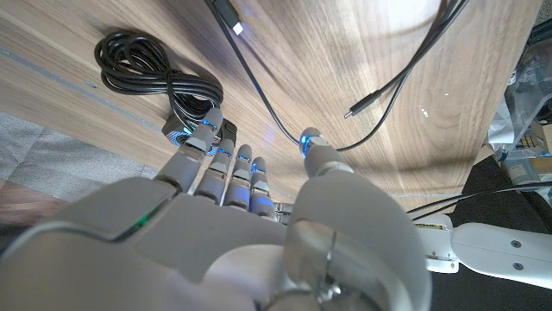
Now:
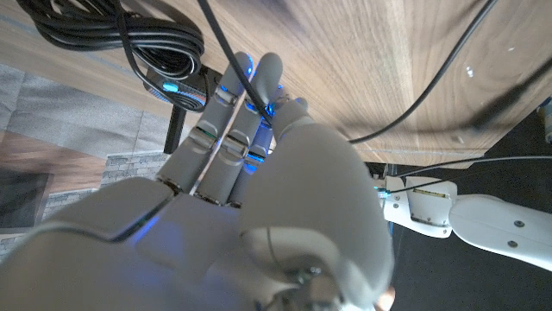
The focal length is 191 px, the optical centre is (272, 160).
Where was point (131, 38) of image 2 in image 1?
[174, 86]
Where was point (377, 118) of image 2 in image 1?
[362, 159]
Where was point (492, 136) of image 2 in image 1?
[461, 171]
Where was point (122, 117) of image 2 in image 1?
[123, 171]
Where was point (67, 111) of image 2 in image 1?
[72, 163]
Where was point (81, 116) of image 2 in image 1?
[84, 168]
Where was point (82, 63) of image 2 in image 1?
[106, 117]
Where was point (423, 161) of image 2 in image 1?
[411, 205]
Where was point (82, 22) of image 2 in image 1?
[137, 74]
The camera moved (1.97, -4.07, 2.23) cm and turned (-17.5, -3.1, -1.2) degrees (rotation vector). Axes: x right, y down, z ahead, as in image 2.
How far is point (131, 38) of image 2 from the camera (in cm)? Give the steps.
Same point in image 1: (174, 86)
Lens distortion: small, but non-square pixels can throw off triangulation
Depth ≈ 14.6 cm
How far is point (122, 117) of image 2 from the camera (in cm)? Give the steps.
Same point in image 1: (123, 171)
Lens distortion: small
With the camera's turn undone = (123, 171) rotated by (17.5, 3.1, 1.2) degrees = (135, 109)
Disparity in x = 135 − 122 = 13 px
Pixels from centre = 135 − 272 = -137 px
Depth = (focal length × move right − pixels from centre × move ahead) ÷ disparity = (191 × 1.97 − (-137) × 2.23) ÷ 13 = (376.27 − (-305.51)) ÷ 13 = 681.78 ÷ 13 = 52.4 cm
